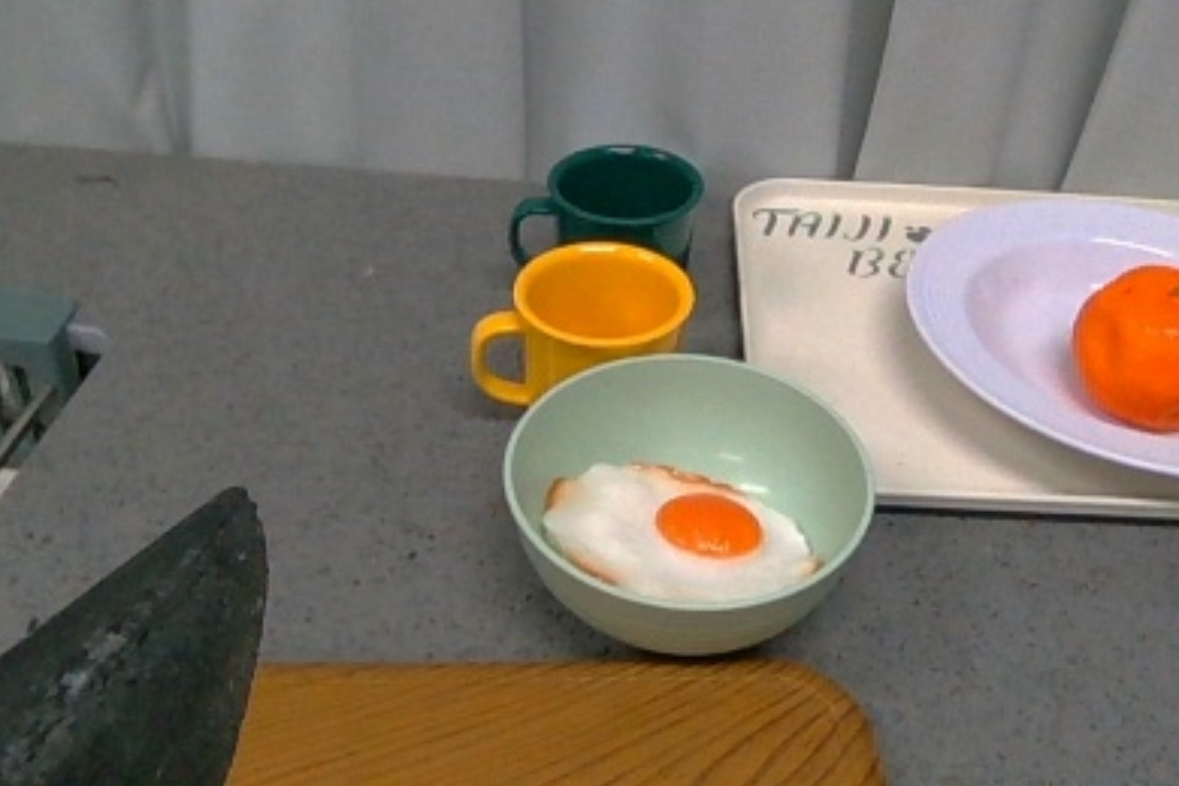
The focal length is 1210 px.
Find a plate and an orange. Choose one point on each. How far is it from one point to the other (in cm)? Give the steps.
Plate: pixel (1002, 279), depth ~ 63.8 cm
Orange: pixel (1156, 340), depth ~ 52.6 cm
Difference in the image plane ~ 4.6 cm
Depth difference = 63.8 - 52.6 = 11.2 cm
Straight-line distance = sqrt(difference in the image plane**2 + depth difference**2) = sqrt(4.6**2 + 11.2**2) = 12.1 cm
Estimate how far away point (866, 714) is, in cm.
41.8
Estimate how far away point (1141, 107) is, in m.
0.678
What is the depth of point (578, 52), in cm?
69.3
